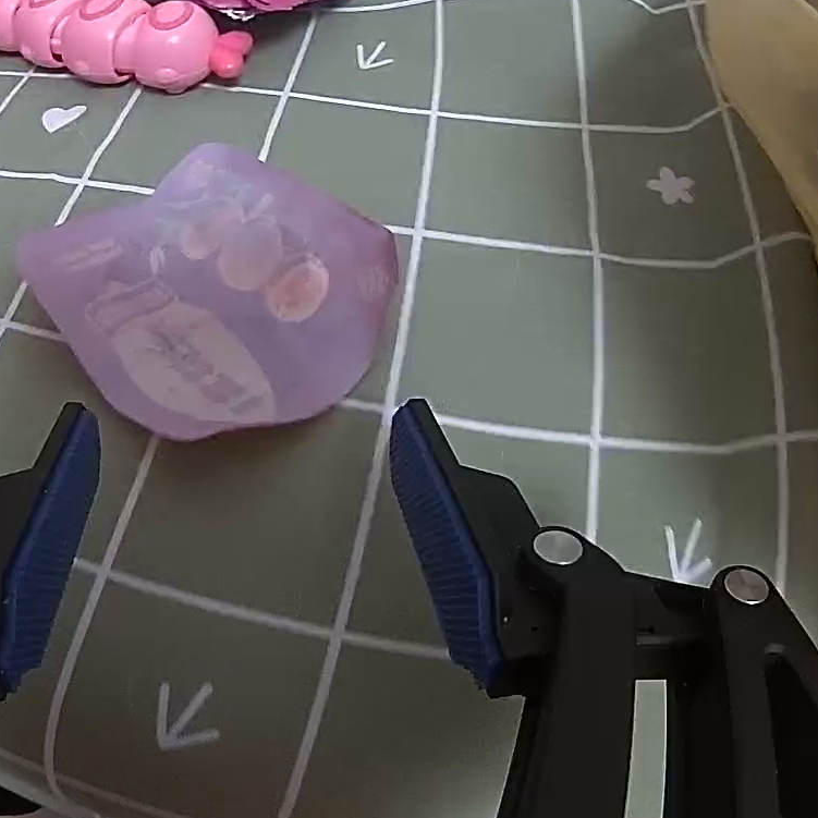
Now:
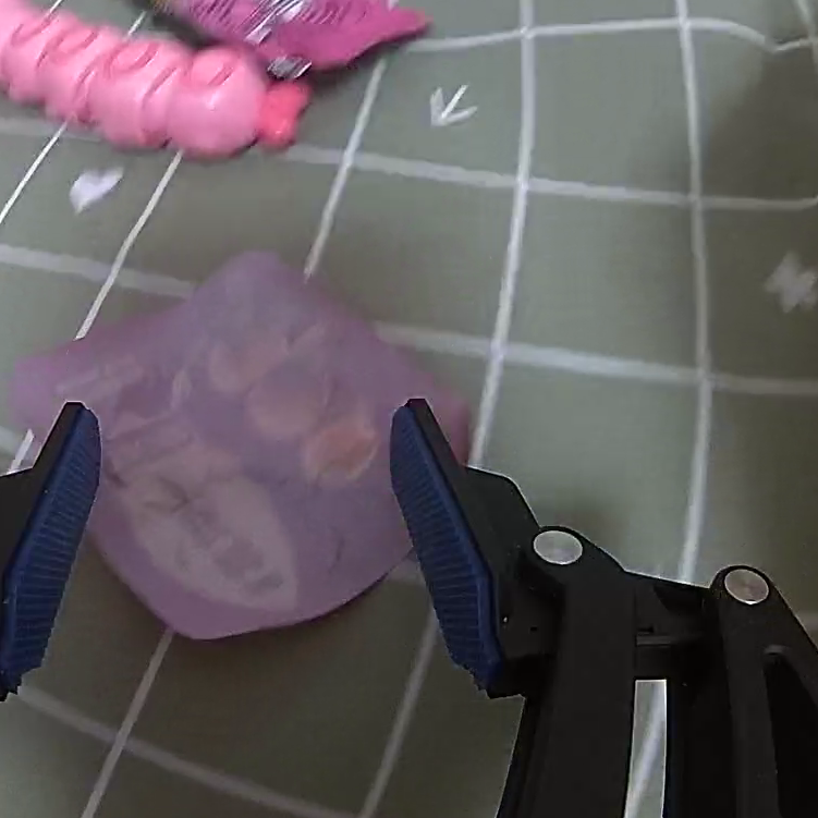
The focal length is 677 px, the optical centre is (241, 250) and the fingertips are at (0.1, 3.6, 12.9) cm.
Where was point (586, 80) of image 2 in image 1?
[489, 33]
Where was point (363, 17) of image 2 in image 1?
out of view
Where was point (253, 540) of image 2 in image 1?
[235, 375]
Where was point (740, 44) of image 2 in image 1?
[622, 5]
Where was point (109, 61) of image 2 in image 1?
[81, 8]
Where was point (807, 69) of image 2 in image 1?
[684, 25]
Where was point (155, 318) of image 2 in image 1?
[128, 207]
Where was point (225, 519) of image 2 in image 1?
[206, 357]
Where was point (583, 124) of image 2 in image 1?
[486, 68]
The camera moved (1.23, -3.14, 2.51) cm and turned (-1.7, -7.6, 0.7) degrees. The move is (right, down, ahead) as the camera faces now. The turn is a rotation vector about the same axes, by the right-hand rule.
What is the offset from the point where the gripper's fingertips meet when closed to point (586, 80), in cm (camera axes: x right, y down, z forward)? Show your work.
In image 1: (489, 33)
Lens distortion: large, but it mostly cancels out here
Without the rotation = (489, 33) rotated by (1.7, 7.6, -0.7) degrees = (597, -7)
Disparity in y = -7 - 80 = -87 px
Pixels from centre = -7 - 250 = -257 px
Depth = (focal length × move down - pixels from centre × move ahead) / disparity = (677 × (-3.14) - (-257) × 2.51) / (-87) = (-2125.78 - (-645.07)) / (-87) = -1480.71 / (-87) = 17.0 cm
Right of the camera ≈ 9.8 cm
Down from the camera ≈ -4.9 cm
Offset = (right, down, depth) - fingertips = (9.8, -4.9, 17.0) - (0.1, 3.6, 12.9) = (9.7, -8.5, 4.1) cm
Would closing now pinch that exact spot? no
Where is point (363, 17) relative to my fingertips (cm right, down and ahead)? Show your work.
In image 1: out of view, so can't triangulate
Estimated depth ≈ 19.2 cm
Right of the camera ≈ 3.6 cm
Down from the camera ≈ -7.0 cm
Offset = (right, down, depth) - fingertips = (3.6, -7.0, 19.2) - (0.1, 3.6, 12.9) = (3.5, -10.6, 6.3) cm
Would closing now pinch that exact spot? no
